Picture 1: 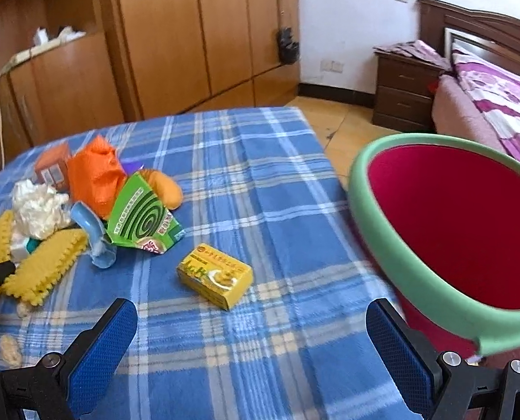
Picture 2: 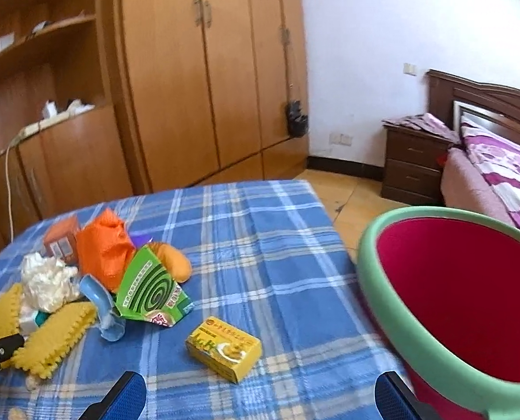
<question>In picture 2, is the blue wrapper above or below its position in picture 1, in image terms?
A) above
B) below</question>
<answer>B</answer>
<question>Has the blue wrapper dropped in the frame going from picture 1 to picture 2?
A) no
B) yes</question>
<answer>B</answer>
